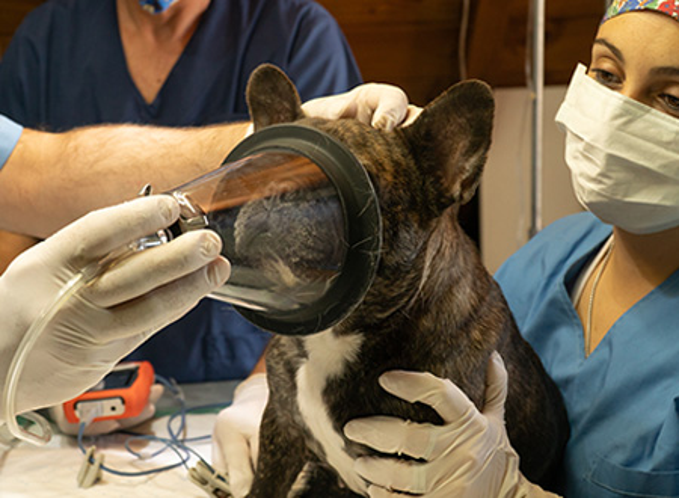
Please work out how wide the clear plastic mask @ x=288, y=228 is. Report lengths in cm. 11.2 centimeters
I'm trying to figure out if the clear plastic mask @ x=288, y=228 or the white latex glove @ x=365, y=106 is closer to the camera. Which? The clear plastic mask
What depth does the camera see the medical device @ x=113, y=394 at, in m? 0.940 meters
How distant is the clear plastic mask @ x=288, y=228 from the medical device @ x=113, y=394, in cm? 42.0 centimeters
